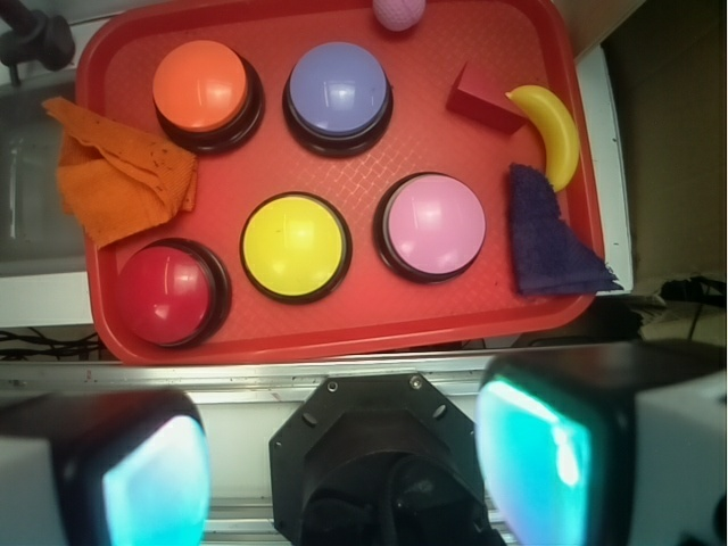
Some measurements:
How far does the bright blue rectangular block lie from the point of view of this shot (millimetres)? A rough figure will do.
No bright blue rectangular block visible
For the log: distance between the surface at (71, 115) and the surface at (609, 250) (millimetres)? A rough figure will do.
463
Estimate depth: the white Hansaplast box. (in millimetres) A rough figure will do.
No white Hansaplast box in view
